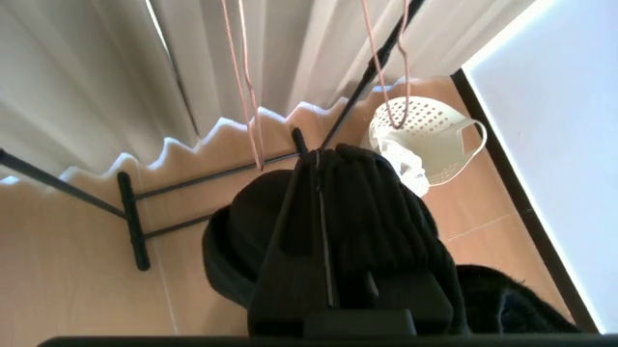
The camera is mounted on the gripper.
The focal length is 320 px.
(1) Would you say the spot at (298, 133) lies more than 3.7 meters from where the camera is? Reply YES or NO.
Solution: NO
(2) From where this photo was taken, how far away is the spot at (510, 186)? Reply in plain English.
Solution: Close to 1.62 meters.
(3) Work out how far the spot at (508, 211) is from the camera's viewpoint. Reply in plain English.
Solution: The spot at (508, 211) sits about 1.60 meters away.
(4) The spot at (442, 60) is less than 3.5 meters from camera, true? Reply YES or NO.
Solution: YES
(5) The spot at (60, 130) is how far from the camera? Reply in plain English.
Solution: It's roughly 0.99 meters from the lens.
(6) Give me the direct distance from the spot at (341, 26) to the spot at (595, 50). Reply in plain English.
Solution: approx 0.93 meters
(7) what depth is the spot at (595, 50) at
Reply in plain English.
Solution: About 1.14 meters.
(8) From where this photo was taken, how far away is the spot at (341, 26)? Reply in plain English.
Solution: Close to 1.06 meters.
